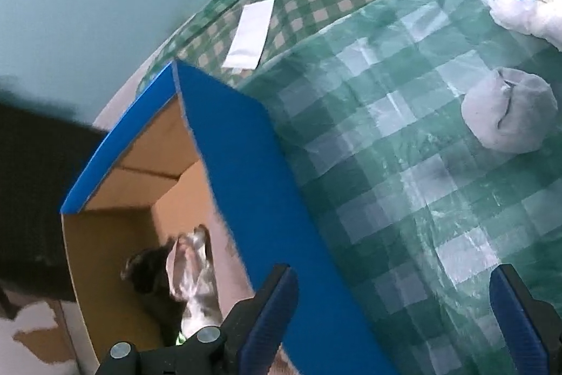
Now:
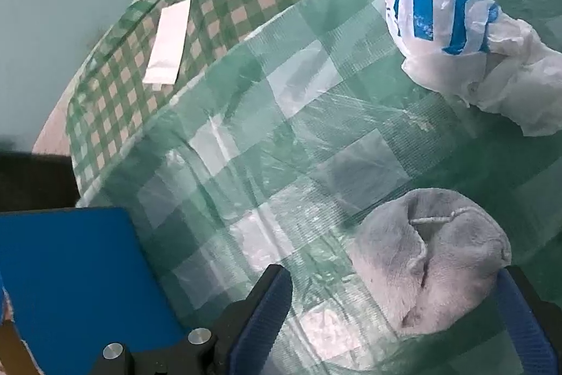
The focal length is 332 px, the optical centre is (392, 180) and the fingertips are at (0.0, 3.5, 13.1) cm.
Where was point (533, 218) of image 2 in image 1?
out of view
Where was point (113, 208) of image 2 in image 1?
[255, 101]
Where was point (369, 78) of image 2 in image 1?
[467, 23]
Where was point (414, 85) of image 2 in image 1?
[495, 25]
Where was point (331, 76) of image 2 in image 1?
[443, 20]
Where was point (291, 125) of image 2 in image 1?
[418, 46]
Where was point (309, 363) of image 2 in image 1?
[416, 207]
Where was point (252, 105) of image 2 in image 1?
[390, 34]
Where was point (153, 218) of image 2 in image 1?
[291, 109]
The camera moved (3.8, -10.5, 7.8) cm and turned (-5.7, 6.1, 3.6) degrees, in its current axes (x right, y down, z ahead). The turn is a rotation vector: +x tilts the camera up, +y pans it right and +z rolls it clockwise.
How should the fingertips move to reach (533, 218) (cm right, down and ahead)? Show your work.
Same point in image 1: out of view, so can't triangulate
Depth by eye: about 14.6 cm
Right of the camera: about 6.7 cm
Down from the camera: about 1.8 cm
Offset = (right, down, depth) - fingertips = (6.7, 1.8, 14.6) - (0.0, 3.5, 13.1) = (6.7, -1.7, 1.5) cm
Is that point where the fingertips would close? no
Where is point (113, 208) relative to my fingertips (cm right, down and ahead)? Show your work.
Same point in image 1: (255, 101)
Lens distortion: too large to triangulate
Depth by eye: about 16.5 cm
Right of the camera: about -18.9 cm
Down from the camera: about 1.9 cm
Offset = (right, down, depth) - fingertips = (-18.9, 1.9, 16.5) - (0.0, 3.5, 13.1) = (-18.9, -1.6, 3.4) cm
Is that point where the fingertips would close? no
